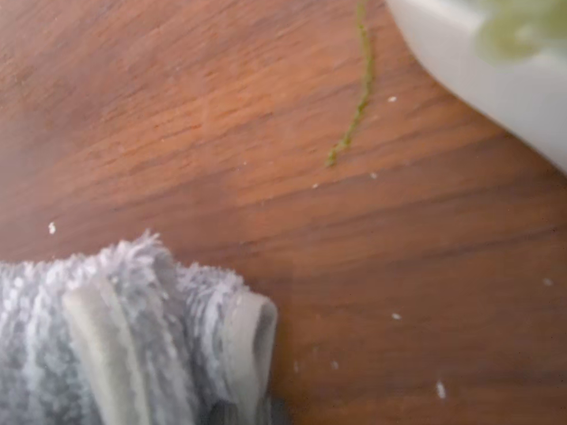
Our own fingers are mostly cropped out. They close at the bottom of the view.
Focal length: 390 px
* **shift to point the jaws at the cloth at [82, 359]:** 3.7 cm to the left; 1.3 cm up
